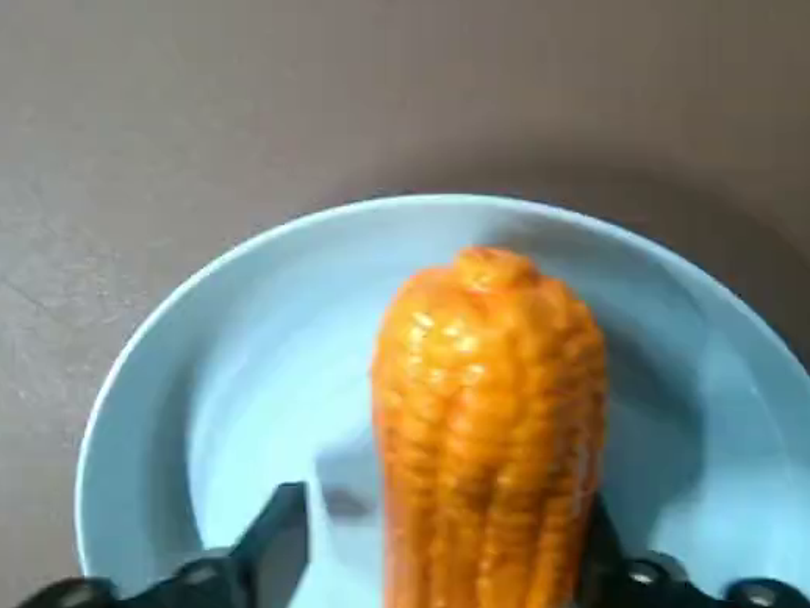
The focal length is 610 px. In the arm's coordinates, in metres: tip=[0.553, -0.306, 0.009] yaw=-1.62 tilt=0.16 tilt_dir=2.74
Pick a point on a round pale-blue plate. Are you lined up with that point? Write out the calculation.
Round pale-blue plate: at (721, 427)
Where the gripper would land: (441, 502)
Gap right in the image: about 0.067 m
Gap up in the image: about 0.024 m
Image right, in the arm's axes = (cos(yaw), sin(yaw)) = (cos(-1.62), sin(-1.62)) = (-0.049, -0.999)
Image up, in the arm's axes = (-sin(yaw), cos(yaw)) = (0.999, -0.049)
Move = gap right * image right + gap up * image up = 0.067 * (-0.049, -0.999) + 0.024 * (0.999, -0.049) = (0.021, -0.068) m
New position = tip + move = (0.553, -0.306) + (0.021, -0.068) = (0.574, -0.374) m
Distance to move = sqrt(0.021^2 + (-0.068)^2) = 0.071 m
Lined up (within 0.02 m)? 0.071 >= 0.02, so no
